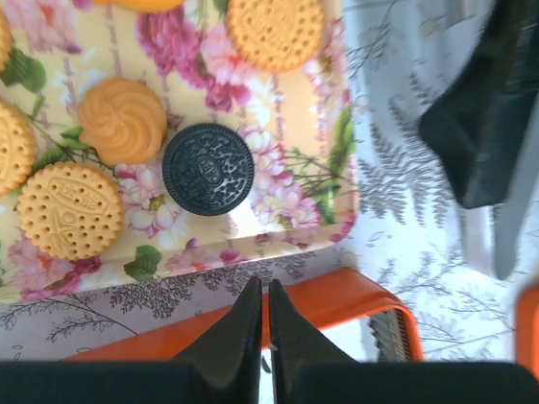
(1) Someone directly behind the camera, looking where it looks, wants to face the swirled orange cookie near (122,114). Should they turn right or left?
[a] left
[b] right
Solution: a
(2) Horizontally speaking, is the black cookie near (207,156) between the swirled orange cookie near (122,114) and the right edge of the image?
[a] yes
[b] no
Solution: a
